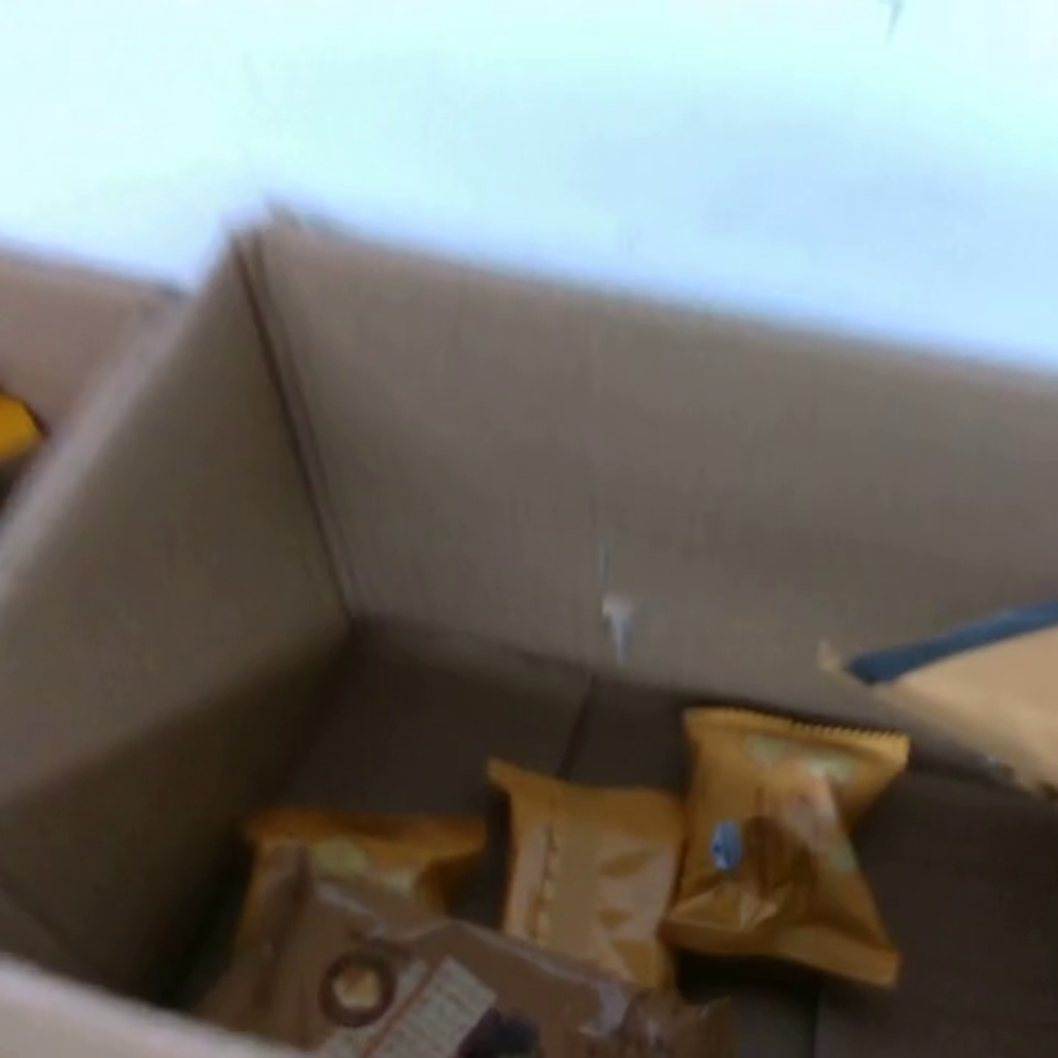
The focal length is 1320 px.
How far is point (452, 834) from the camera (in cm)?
37.1
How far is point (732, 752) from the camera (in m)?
0.401
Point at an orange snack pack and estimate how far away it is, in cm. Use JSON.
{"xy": [419, 858], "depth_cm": 35.7}
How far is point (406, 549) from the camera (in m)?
0.407
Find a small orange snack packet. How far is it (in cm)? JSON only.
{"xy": [596, 860], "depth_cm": 36.6}
